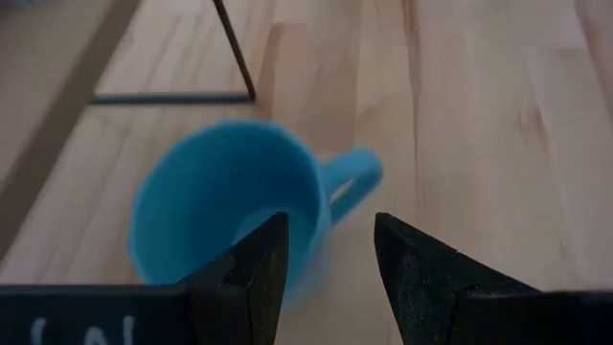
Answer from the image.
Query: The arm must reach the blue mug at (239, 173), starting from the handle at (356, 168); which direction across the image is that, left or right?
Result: left
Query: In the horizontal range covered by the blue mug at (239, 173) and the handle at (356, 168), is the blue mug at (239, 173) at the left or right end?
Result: left
